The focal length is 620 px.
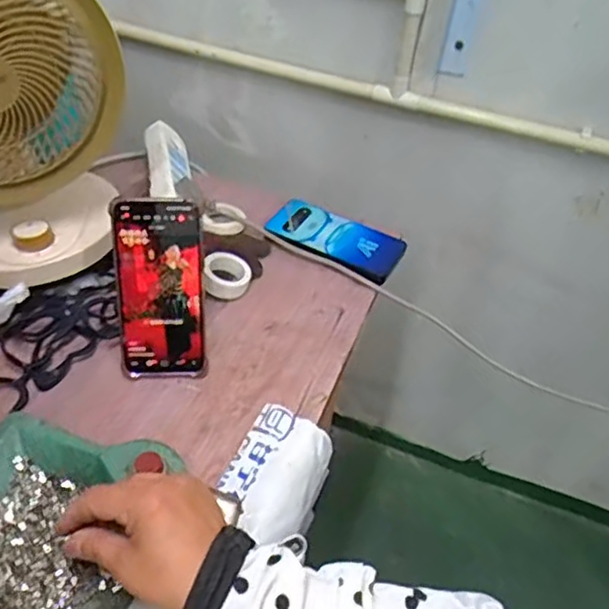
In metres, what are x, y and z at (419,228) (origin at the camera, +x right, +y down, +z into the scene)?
(0.194, -0.129, 1.054)

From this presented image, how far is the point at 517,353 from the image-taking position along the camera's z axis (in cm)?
115.3

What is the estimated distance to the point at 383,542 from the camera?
132.3 centimetres

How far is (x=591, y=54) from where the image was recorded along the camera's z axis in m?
0.734

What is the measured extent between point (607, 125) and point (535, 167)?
108mm

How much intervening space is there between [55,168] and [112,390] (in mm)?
214

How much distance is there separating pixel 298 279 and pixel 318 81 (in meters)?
0.351

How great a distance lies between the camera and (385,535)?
1.331 meters

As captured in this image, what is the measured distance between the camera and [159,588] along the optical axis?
1.165ft

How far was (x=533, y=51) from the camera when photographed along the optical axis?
83.3 centimetres

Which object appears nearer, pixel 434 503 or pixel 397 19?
pixel 397 19

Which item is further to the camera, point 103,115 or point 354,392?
point 354,392

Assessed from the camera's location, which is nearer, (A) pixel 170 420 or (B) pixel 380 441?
(A) pixel 170 420

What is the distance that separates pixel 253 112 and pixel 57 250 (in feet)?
1.476

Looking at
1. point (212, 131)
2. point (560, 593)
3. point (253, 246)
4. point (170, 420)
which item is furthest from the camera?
point (560, 593)

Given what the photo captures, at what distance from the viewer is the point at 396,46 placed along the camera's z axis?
79.7 cm

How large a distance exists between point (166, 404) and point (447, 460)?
0.964 meters

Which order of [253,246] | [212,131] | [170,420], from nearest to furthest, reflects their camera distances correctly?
[170,420] < [253,246] < [212,131]

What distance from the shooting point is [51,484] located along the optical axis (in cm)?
44.6

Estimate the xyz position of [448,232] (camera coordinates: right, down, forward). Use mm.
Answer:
(241, -121, 1036)

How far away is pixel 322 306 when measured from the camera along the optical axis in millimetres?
677

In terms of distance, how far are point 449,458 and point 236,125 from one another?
0.857 metres

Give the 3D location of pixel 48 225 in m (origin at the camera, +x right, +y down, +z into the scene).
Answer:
(-0.259, -0.079, 0.628)
